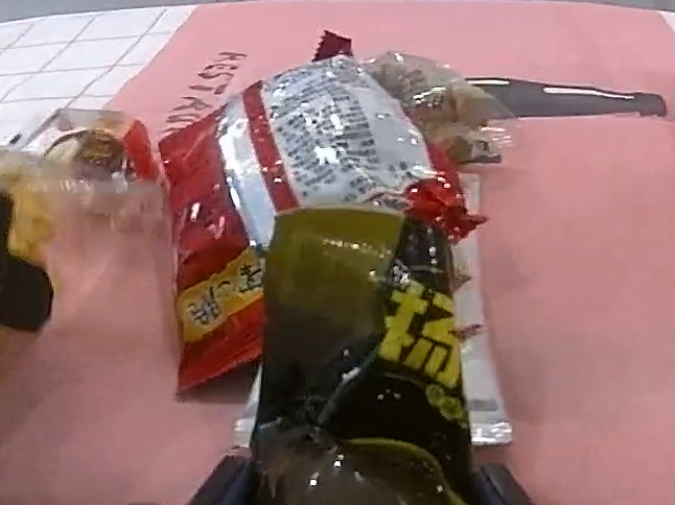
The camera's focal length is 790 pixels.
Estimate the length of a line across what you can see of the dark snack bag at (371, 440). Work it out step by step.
True span ≈ 3.3 cm
Edges: (253, 453), (468, 430)
Apparent span = √((468 - 253)² + (453 - 430)²) = 216 px
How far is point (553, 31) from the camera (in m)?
0.398
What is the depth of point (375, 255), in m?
0.115
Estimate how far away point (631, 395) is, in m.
0.184
